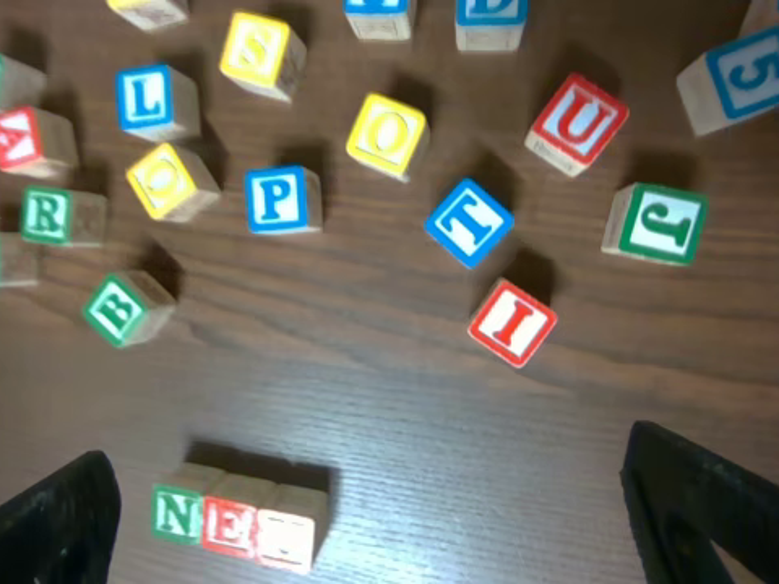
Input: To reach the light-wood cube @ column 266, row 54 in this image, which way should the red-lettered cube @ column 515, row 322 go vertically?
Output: Up.
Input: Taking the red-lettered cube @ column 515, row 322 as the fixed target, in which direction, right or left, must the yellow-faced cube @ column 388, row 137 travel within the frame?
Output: Right.
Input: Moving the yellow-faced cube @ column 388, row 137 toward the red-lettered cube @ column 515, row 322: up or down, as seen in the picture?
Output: Down.
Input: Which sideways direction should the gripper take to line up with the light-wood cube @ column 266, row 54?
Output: Left.
